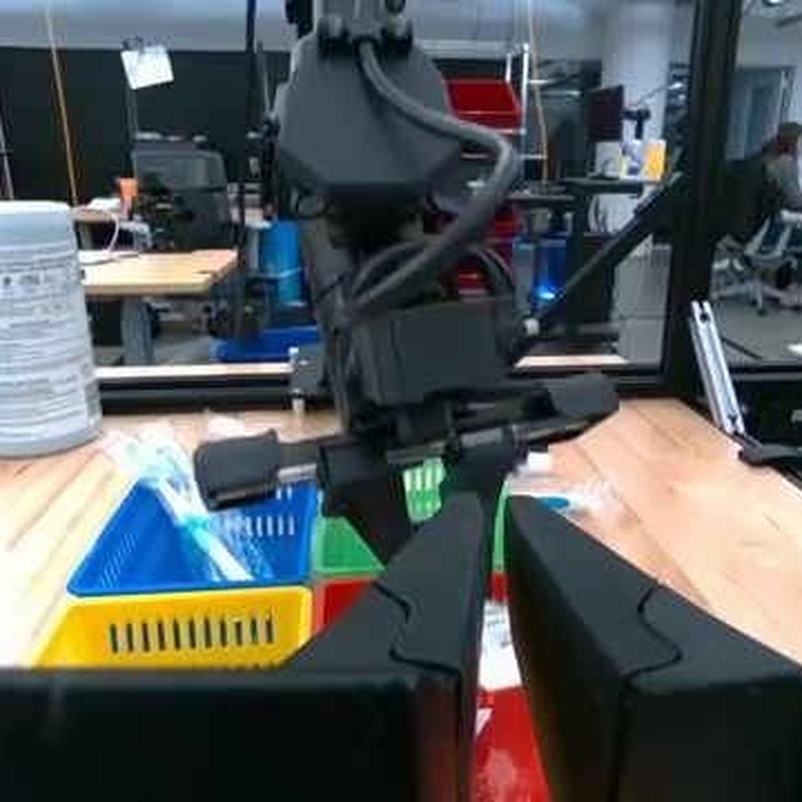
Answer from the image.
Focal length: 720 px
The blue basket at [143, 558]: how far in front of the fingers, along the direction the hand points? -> 0.253 m
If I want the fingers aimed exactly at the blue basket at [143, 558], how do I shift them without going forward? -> 0.171 m to the left and 0.160 m down
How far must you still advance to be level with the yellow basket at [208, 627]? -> 0.181 m
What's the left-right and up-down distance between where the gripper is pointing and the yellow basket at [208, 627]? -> 0.113 m to the left and 0.153 m down
